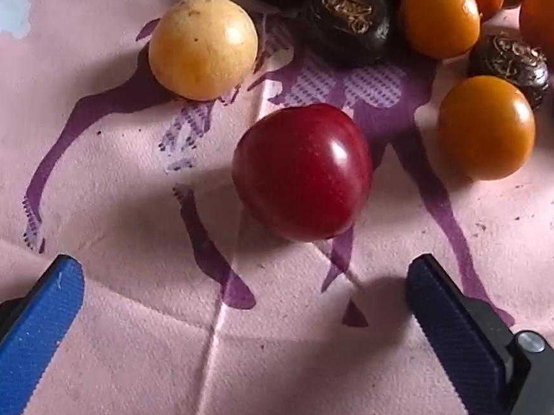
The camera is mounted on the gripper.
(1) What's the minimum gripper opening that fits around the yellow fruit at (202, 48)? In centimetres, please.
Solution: The real-world width of the yellow fruit at (202, 48) is close to 4.2 cm.
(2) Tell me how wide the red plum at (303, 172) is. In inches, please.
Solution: The red plum at (303, 172) has a width of 1.5 in.
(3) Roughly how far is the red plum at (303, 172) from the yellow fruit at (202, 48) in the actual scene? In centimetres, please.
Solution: A straight line from the red plum at (303, 172) to the yellow fruit at (202, 48) would be 6.2 cm long.
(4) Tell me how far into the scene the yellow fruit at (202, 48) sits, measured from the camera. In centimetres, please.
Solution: Relative to the camera, the yellow fruit at (202, 48) sits at a depth of 13.4 cm.
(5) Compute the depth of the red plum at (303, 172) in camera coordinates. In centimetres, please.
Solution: The estimated depth of the red plum at (303, 172) from the camera is 9.7 cm.
